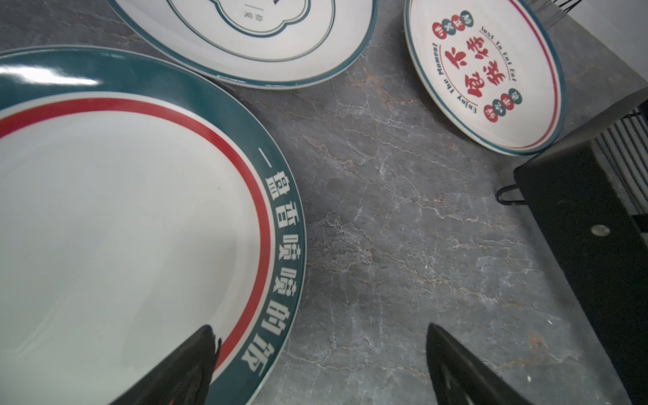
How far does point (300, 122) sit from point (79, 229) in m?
0.15

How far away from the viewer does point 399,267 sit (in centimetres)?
17.4

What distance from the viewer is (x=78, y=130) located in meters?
0.13

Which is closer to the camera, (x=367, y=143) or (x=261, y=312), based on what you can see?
(x=261, y=312)

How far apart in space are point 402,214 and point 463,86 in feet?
0.48

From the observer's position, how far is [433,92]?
18.6 cm

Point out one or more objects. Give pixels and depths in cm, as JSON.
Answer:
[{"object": "teal-rimmed plate", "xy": [122, 228], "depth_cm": 13.0}]

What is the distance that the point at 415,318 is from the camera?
169 mm

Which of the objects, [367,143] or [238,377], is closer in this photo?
[238,377]

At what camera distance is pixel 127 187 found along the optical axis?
0.13 meters

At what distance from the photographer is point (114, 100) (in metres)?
0.13

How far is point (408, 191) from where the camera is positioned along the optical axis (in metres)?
0.19

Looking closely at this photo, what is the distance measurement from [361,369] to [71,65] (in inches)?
9.50

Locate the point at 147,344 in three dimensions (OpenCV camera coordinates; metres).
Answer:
(-0.094, 0.070, 0.122)

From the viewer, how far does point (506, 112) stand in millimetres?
237

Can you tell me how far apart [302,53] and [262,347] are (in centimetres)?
19.2

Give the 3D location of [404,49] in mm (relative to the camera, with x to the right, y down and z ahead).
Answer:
(80, -142, 221)

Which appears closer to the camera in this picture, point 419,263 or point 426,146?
point 419,263
